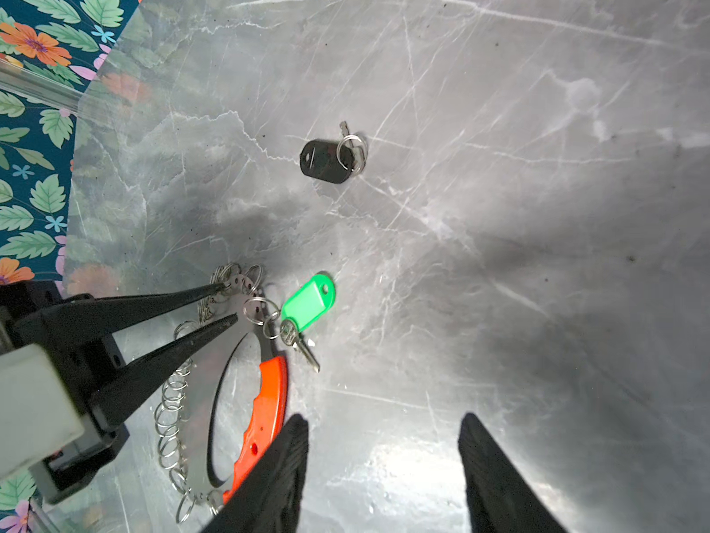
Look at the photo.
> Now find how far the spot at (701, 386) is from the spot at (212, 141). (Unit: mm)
347 millimeters
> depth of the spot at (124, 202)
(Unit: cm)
43.3 centimeters
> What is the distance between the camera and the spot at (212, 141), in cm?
29.0 centimeters
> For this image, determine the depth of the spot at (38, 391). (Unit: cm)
15.2 centimeters
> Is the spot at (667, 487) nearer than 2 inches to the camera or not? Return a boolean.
false
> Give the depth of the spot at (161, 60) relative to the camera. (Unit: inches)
15.4 inches
